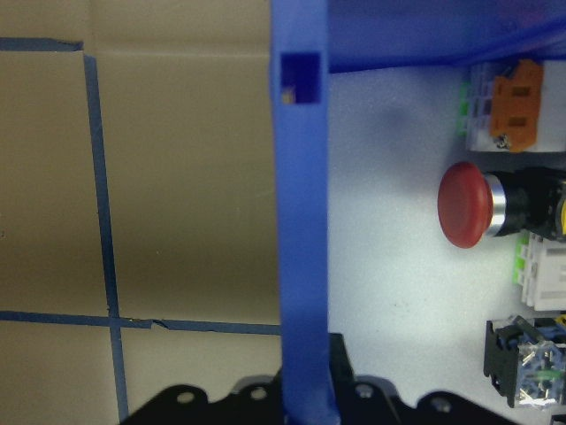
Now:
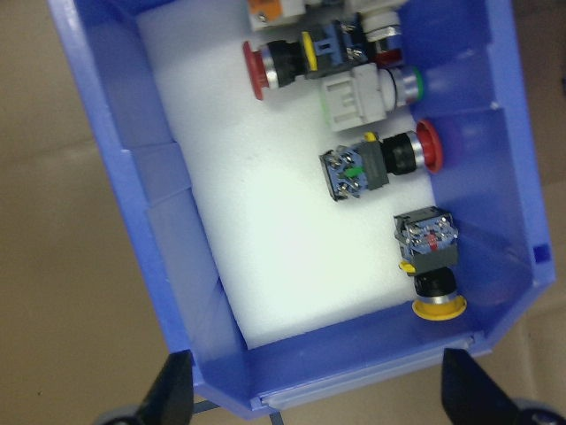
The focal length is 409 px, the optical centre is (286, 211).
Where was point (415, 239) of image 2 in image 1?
out of view
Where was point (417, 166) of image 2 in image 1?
out of view
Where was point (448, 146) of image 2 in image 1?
out of view
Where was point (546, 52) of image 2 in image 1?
out of view
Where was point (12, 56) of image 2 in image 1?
out of view
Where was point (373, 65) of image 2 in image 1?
out of view
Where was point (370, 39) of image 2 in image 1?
out of view
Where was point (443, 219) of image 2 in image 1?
out of view
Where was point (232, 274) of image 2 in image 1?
out of view
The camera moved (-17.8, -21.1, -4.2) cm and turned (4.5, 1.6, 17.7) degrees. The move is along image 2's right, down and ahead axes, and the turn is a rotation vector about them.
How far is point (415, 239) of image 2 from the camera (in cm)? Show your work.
Match in image 1: out of view, so can't triangulate
Depth ≈ 29.0 cm
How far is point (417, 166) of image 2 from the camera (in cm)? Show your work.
Match in image 1: out of view, so can't triangulate
Depth ≈ 28.3 cm
